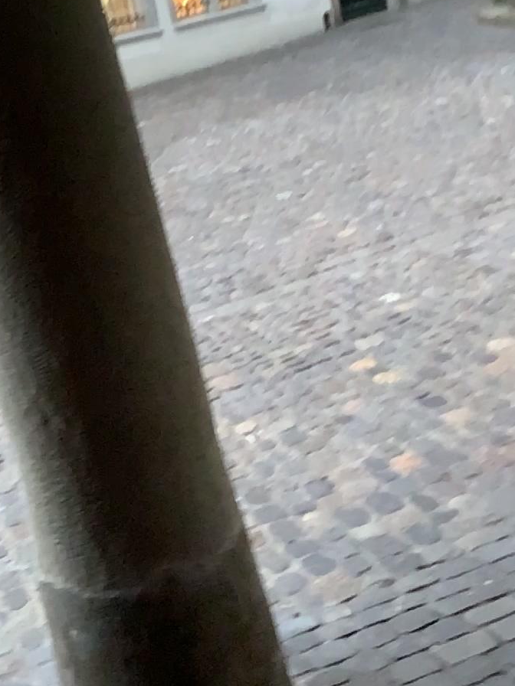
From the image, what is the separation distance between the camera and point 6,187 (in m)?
2.00

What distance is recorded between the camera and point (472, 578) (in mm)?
2794

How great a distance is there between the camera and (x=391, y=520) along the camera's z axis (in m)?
3.17

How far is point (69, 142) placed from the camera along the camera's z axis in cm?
198

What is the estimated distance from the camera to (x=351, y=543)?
3095 millimetres

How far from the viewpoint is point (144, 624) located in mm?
2204

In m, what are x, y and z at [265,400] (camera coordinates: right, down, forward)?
(0.03, 0.20, 4.30)

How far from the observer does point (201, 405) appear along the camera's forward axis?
222 centimetres

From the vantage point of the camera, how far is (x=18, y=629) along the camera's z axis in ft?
10.2

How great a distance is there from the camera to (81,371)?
2079 millimetres
